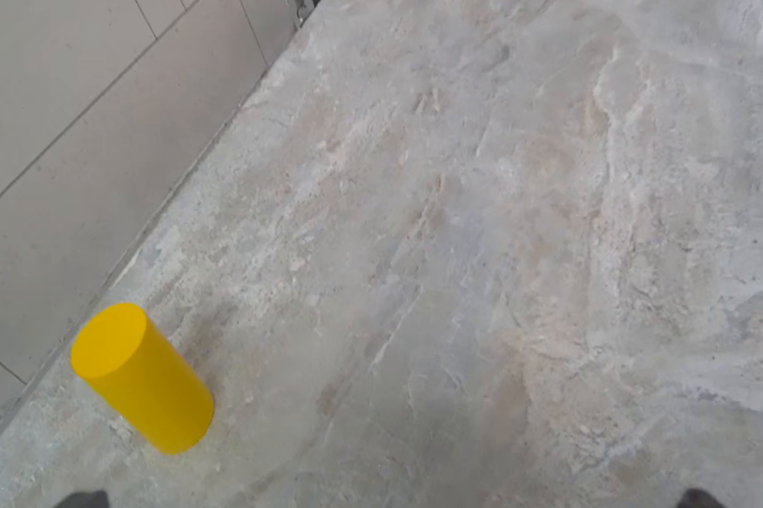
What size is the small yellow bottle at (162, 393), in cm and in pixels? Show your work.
Real size ≈ 6.3 cm
Endpoints: (90, 321), (204, 435)
Size in pixels = sqrt((204 - 90)^2 + (435 - 321)^2) = 161 px
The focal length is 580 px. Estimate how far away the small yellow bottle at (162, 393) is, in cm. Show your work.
Distance = focal length * real size / size in pixels = 580 * 6.3 / 161 = 22.7 cm
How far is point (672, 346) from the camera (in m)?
0.222
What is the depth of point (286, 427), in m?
0.236
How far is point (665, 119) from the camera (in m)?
0.306
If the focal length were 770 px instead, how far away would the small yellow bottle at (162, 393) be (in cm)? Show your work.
Distance = focal length * real size / size in pixels = 770 * 6.3 / 161 = 30.1 cm
